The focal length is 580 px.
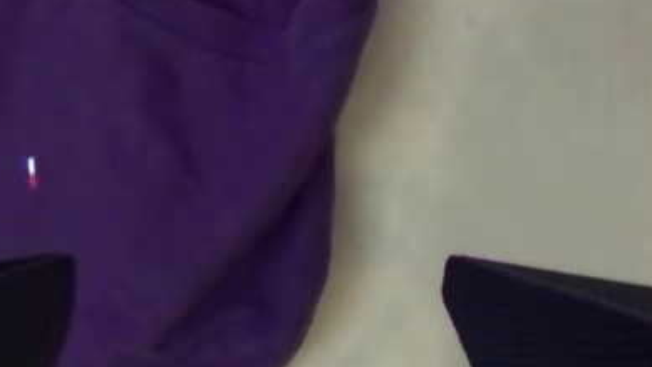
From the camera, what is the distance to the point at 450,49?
191mm

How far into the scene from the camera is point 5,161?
22.4 centimetres

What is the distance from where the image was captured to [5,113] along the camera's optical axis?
8.59 inches

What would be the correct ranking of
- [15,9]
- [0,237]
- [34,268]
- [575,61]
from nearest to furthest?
1. [34,268]
2. [575,61]
3. [15,9]
4. [0,237]

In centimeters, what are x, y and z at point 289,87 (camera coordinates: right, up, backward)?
(-1.2, 3.2, -19.3)

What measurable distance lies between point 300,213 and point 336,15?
0.226ft

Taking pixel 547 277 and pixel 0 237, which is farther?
pixel 0 237

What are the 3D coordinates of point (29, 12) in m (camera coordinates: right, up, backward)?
(-0.121, 0.069, -0.206)

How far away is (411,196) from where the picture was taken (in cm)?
20.5

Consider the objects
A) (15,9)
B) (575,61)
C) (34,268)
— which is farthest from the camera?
(15,9)

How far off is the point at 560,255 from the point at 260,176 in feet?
0.374

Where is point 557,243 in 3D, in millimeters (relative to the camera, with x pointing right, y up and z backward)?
(86, -24, -201)

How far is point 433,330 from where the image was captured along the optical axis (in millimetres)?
215

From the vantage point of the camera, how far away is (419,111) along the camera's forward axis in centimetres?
19.8

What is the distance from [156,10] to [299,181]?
81 millimetres

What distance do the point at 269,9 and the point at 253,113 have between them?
3.7cm

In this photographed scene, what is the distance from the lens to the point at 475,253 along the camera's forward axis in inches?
8.10

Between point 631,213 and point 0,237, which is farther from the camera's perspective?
point 0,237

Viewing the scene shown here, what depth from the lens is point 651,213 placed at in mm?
193

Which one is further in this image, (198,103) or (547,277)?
(198,103)

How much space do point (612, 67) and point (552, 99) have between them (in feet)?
0.085

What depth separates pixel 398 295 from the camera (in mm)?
214

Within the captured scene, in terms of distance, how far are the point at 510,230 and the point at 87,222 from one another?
0.164 metres
